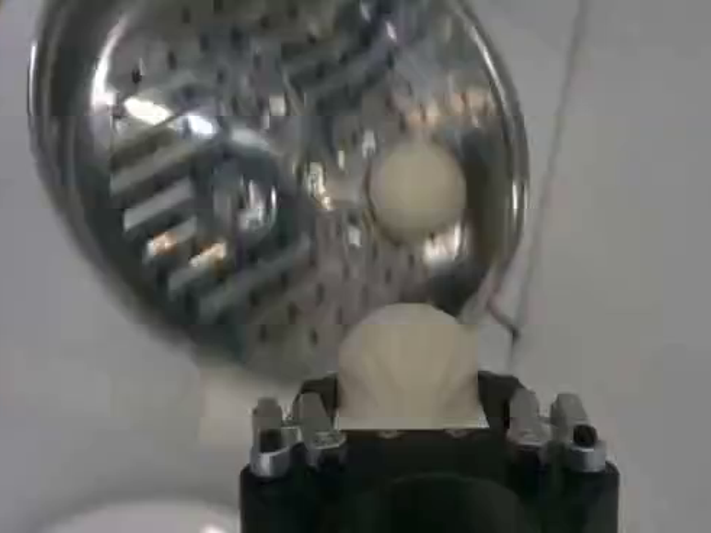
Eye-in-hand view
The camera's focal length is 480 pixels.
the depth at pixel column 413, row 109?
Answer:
38.5 centimetres
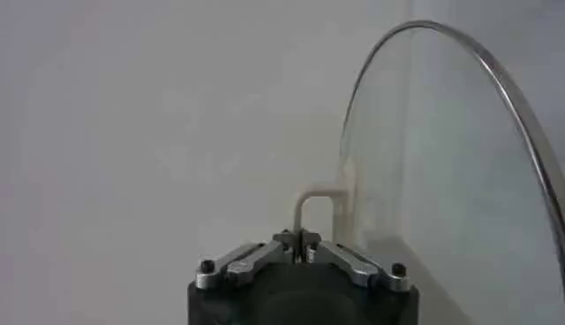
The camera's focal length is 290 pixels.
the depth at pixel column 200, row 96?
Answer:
53.7 centimetres
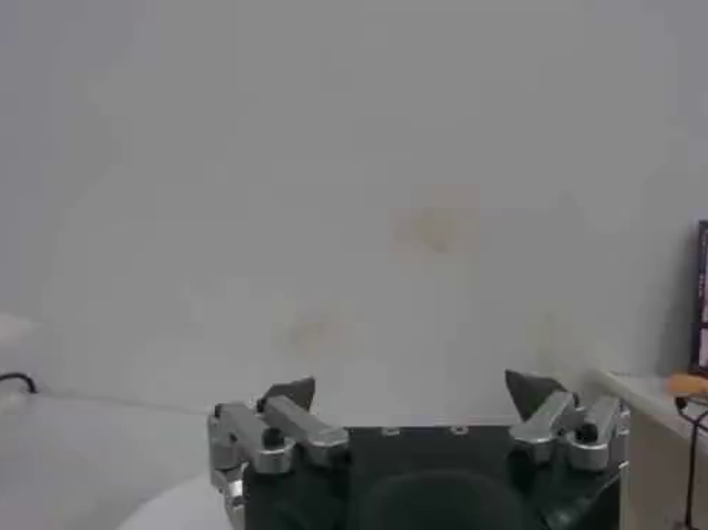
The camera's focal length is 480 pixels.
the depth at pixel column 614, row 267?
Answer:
69.4 centimetres
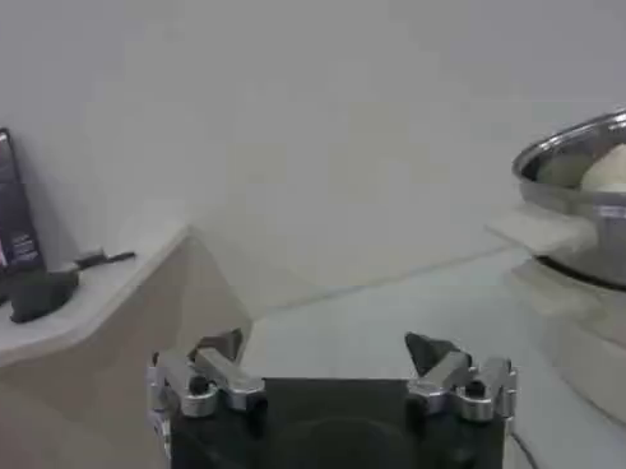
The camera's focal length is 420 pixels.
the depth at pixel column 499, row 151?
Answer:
67.5 centimetres
